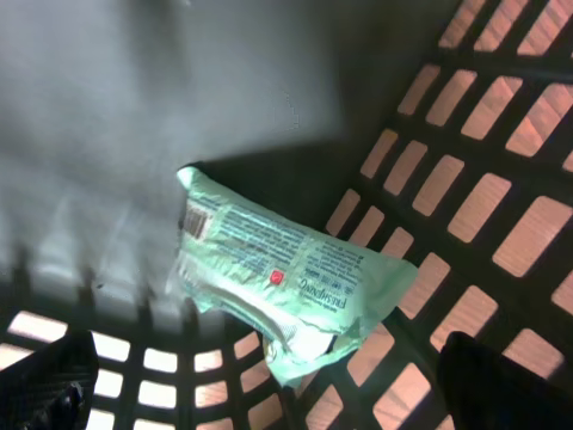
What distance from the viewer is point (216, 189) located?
19.4 centimetres

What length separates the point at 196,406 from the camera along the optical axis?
20.3 cm

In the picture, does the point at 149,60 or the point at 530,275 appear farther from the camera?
the point at 149,60

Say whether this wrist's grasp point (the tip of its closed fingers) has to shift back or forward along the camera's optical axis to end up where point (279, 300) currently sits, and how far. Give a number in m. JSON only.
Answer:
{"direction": "forward", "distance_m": 0.077}

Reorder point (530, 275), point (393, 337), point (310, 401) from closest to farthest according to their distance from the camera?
point (530, 275) < point (393, 337) < point (310, 401)

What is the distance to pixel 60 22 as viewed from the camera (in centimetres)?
16.7

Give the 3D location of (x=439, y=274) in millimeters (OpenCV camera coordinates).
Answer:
(60, 23, 155)

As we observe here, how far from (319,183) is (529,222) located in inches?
4.49

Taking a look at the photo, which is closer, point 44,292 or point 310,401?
point 310,401

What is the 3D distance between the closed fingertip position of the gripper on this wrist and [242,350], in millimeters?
142

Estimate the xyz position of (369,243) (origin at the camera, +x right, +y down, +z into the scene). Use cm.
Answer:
(4.0, 1.4, 19.1)

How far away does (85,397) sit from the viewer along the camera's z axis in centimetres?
9.3

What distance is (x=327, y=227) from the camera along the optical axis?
0.725 ft

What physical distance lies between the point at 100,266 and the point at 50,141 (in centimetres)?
7.3

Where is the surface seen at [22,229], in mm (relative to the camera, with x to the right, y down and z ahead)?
(-140, 8, 196)

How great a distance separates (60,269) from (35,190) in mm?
47

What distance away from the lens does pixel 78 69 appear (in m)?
0.176

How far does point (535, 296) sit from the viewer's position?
12.5 centimetres

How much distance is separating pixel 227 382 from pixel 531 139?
0.184 meters

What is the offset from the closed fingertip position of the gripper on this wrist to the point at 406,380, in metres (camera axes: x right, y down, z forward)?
(0.052, 0.029, 0.055)

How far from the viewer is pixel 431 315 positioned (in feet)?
0.496

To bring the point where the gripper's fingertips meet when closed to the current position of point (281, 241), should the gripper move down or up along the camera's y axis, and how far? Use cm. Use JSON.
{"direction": "up", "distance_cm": 2.2}

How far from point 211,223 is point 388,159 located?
94 millimetres

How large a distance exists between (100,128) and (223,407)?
15.8 centimetres

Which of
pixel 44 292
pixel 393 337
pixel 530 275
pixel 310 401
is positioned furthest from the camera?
pixel 44 292

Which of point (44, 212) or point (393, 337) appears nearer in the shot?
point (393, 337)

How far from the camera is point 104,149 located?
0.193m
